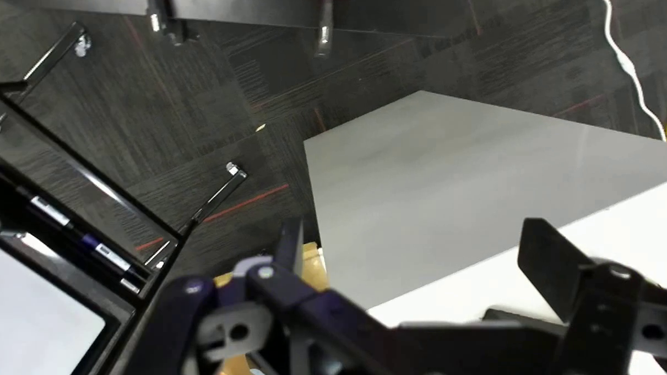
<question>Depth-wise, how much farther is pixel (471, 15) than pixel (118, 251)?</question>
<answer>1.3 ft.</answer>
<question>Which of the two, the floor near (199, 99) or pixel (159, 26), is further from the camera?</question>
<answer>The floor near (199, 99).</answer>
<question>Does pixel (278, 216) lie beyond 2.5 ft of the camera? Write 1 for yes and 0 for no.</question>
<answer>1</answer>
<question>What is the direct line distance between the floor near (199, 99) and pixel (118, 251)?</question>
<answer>2.0 ft.</answer>
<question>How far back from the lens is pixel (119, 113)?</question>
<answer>4.4 ft.</answer>
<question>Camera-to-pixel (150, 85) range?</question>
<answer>4.3 ft.</answer>
